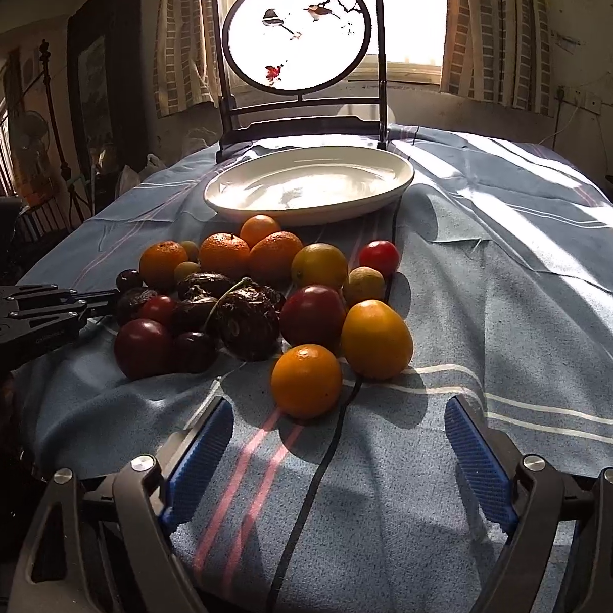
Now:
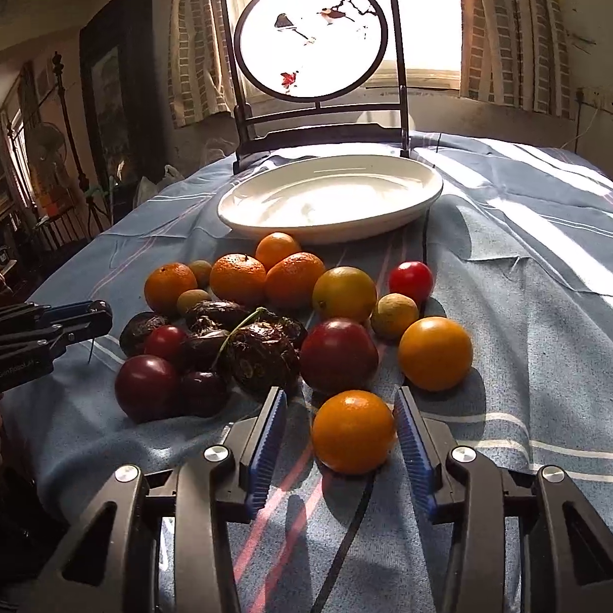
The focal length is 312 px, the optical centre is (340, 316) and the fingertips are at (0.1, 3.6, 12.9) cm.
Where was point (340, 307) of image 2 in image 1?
[315, 277]
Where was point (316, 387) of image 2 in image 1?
[294, 343]
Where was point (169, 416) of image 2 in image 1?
[163, 373]
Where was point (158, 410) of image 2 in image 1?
[153, 368]
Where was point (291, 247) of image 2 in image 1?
[272, 227]
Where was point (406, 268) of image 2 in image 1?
[374, 246]
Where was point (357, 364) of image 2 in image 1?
[330, 322]
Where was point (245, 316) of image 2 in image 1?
[232, 284]
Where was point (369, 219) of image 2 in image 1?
[343, 203]
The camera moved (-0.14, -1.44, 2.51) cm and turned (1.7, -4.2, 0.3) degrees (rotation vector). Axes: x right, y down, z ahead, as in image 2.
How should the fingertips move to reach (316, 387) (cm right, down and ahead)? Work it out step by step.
Same point in image 1: (294, 343)
Lens distortion: small
With the camera's turn undone = (294, 343) rotated by (-1.7, 4.2, -0.3) degrees = (317, 352)
Parallax in y = 352 - 387 = -35 px
Pixels from centre = 352 - 316 = 36 px
Depth = (focal length × move down - pixels from centre × move ahead) / parallax = (312 × (-1.44) - 36 × 2.51) / (-35) = (-449.28 - 90.36) / (-35) = -539.64 / (-35) = 15.4 cm
Right of the camera = (x - centre x) × depth / focal length = (316 - 340) × 15.4 / 312 = -1.2 cm
Down from the camera = (y - centre y) × depth / focal length = (387 - 316) × 15.4 / 312 = 3.5 cm
Offset = (right, down, depth) - fingertips = (-1.2, 3.5, 15.4) - (0.1, 3.6, 12.9) = (-1.3, -0.1, 2.5) cm
Between the fingers? no
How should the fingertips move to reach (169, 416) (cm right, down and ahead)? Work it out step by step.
Same point in image 1: (163, 373)
Lens distortion: too large to triangulate
Depth by eye ≈ 13.8 cm
Right of the camera ≈ -8.8 cm
Down from the camera ≈ 5.1 cm
Offset = (right, down, depth) - fingertips = (-8.8, 5.1, 13.8) - (0.1, 3.6, 12.9) = (-8.9, 1.5, 0.9) cm
Between the fingers? no
